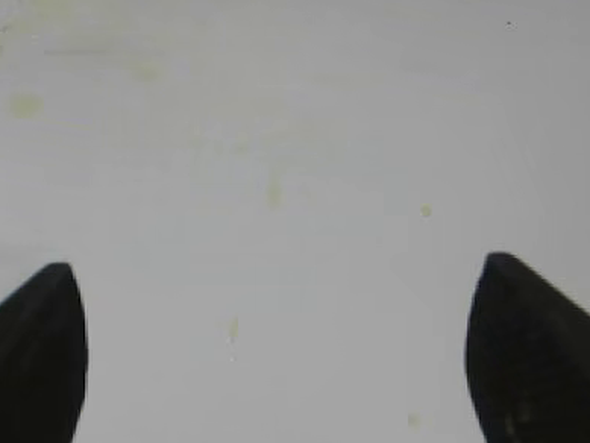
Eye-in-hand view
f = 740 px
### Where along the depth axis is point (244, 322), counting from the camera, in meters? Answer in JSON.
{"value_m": 0.337}

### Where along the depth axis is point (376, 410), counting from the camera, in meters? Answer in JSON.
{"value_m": 0.325}

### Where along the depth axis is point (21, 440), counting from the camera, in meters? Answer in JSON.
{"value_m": 0.096}

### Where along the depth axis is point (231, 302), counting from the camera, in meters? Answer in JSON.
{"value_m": 0.342}

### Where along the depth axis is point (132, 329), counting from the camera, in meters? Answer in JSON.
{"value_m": 0.327}

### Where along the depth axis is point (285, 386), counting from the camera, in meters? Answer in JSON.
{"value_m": 0.324}

